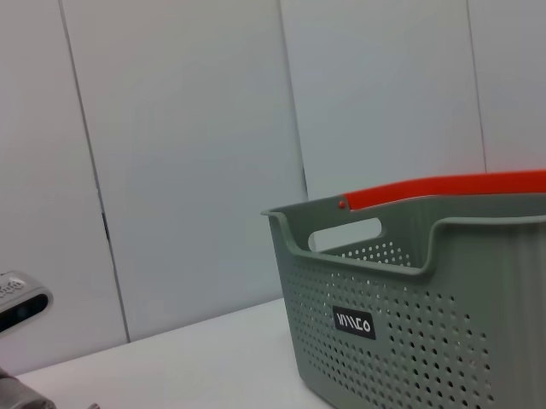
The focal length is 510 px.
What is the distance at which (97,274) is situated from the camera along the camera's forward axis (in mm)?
853

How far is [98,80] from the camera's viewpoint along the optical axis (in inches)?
33.07

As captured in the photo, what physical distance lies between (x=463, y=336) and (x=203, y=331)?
1.860 ft

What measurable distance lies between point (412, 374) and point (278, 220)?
200 mm

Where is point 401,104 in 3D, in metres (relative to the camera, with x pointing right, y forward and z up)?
(0.172, 0.724, 0.142)

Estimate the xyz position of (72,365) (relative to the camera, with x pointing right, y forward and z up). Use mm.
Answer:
(-312, 788, -241)

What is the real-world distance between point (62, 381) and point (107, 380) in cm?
7.9

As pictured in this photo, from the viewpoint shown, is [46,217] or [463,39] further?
[46,217]

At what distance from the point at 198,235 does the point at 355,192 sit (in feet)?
1.17

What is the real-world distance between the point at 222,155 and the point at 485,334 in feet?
2.17

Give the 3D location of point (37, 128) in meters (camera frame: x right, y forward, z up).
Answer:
(-0.375, 0.810, 0.121)

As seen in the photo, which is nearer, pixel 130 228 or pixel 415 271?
pixel 415 271

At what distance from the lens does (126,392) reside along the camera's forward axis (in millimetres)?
653

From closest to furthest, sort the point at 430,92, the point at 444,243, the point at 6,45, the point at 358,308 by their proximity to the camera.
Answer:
the point at 444,243, the point at 358,308, the point at 430,92, the point at 6,45

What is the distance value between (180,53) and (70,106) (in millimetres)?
201

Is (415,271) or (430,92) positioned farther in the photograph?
(430,92)

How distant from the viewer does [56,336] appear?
0.83 m

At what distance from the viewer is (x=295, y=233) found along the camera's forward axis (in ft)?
1.99

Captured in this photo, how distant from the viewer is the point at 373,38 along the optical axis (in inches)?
29.56

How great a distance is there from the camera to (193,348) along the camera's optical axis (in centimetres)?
76.5

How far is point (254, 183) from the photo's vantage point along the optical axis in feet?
3.09

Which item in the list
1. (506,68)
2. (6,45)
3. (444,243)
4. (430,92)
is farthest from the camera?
(6,45)

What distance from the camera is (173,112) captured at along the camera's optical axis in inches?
34.79
